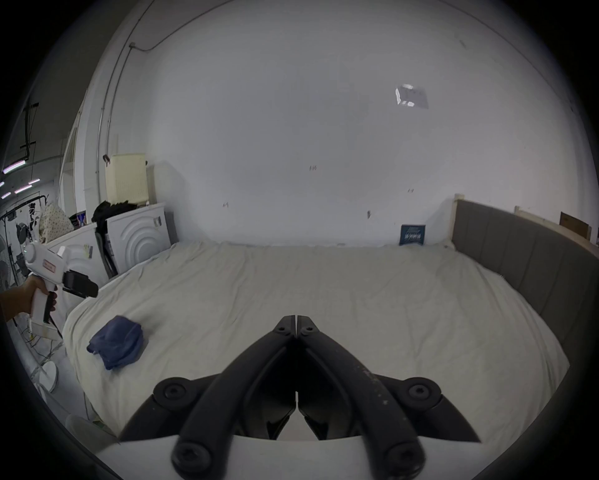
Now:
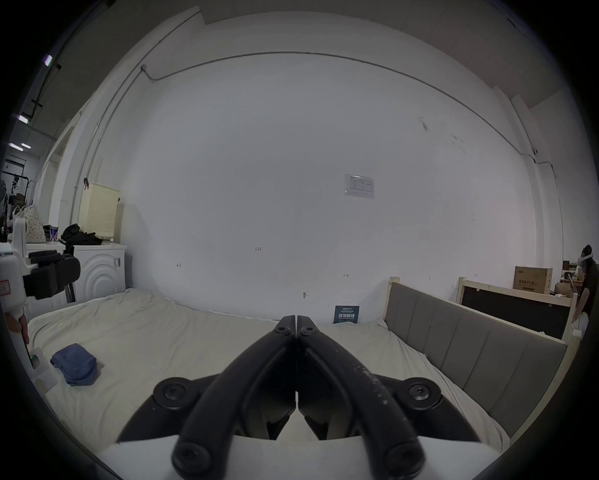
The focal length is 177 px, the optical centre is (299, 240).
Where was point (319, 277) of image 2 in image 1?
[383, 194]
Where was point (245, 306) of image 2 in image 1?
[305, 234]
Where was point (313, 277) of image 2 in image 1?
[376, 193]
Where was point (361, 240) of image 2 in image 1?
[422, 152]
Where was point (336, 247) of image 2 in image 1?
[397, 159]
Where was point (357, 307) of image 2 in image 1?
[423, 227]
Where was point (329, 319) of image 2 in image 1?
[395, 240]
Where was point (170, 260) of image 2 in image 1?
[214, 201]
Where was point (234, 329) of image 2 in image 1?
[299, 257]
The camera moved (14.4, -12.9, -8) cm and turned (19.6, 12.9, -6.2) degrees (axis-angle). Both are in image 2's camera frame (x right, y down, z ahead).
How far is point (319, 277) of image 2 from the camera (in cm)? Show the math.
Same point in image 1: (383, 194)
Lens distortion: too large to triangulate
Estimated depth ≈ 117.5 cm
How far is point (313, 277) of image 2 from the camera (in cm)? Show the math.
Same point in image 1: (376, 193)
Lens distortion: too large to triangulate
Estimated depth ≈ 117.5 cm
